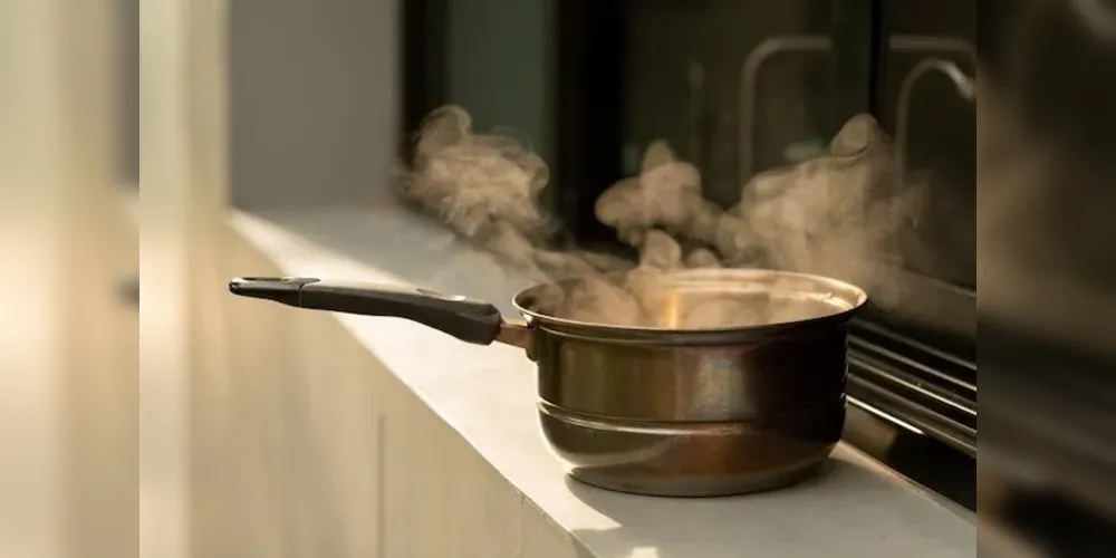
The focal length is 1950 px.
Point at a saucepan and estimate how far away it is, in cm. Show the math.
Location: (654, 372)
Endpoints: (230, 287), (842, 403)
Size in pixels = sqrt((842 - 230)^2 + (403 - 287)^2) = 623 px
Actual size ≈ 30.4 cm
Distance = focal length * actual size / size in pixels = 1950 * 30.4 / 623 = 95.2 cm
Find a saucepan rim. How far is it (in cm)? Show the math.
Location: (710, 278)
Endpoints: (516, 308), (867, 295)
Size in pixels = sqrt((867 - 516)^2 + (308 - 295)^2) = 351 px
Actual size ≈ 18.6 cm
Distance = focal length * actual size / size in pixels = 1950 * 18.6 / 351 = 103.3 cm
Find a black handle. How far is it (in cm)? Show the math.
Location: (381, 302)
Endpoints: (231, 282), (501, 323)
Size in pixels = sqrt((501 - 231)^2 + (323 - 282)^2) = 273 px
Actual size ≈ 14.1 cm
Distance = focal length * actual size / size in pixels = 1950 * 14.1 / 273 = 100.7 cm
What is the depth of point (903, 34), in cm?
110.9
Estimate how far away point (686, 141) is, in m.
1.472
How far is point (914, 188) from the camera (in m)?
1.081
